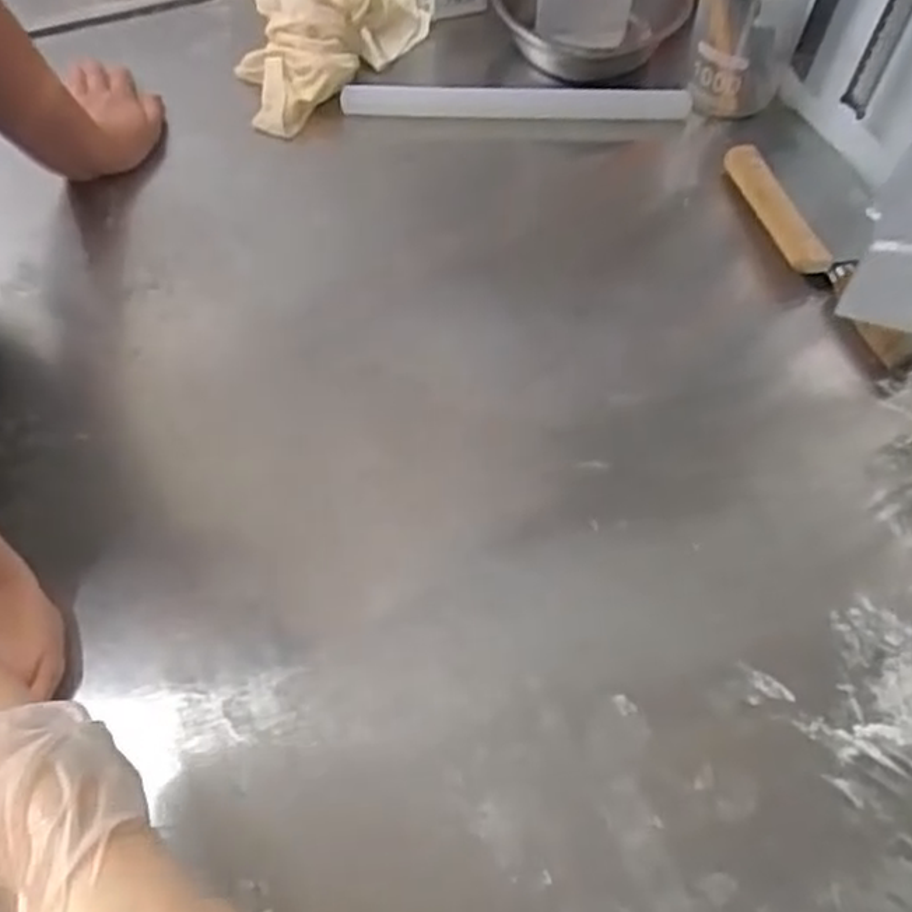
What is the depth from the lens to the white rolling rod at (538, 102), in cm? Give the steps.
Edge pixels: (340, 100), (692, 107)
Physical span parallel to the image plane ≈ 33.5 cm
Span in pixels = √((692 - 340)² + (107 - 100)²) = 352 px
Focal length ≈ 950 px
Depth = focal length · physical span / span in pixels = 950 · 33.5 / 352 = 90.4 cm
